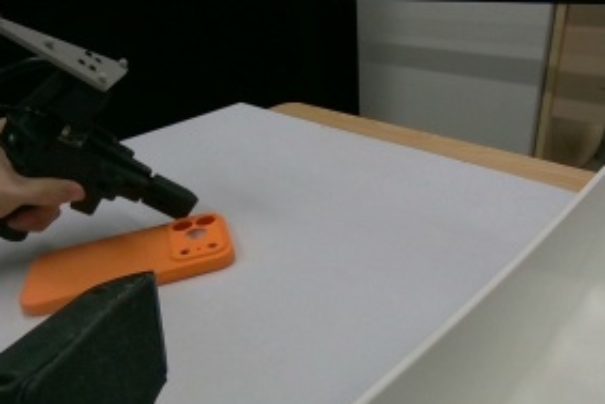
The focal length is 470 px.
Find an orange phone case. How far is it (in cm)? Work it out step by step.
Location: (184, 249)
Endpoints: (23, 289), (228, 236)
Size in the image = √((228 − 23)² + (289 − 236)²) = 212 px
Actual size ≈ 14.8 cm
Depth = focal length × actual size ÷ size in the image = 470 × 14.8 ÷ 212 = 32.8 cm
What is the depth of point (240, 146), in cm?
56.6
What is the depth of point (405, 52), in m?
1.556
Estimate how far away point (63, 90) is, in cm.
30.9
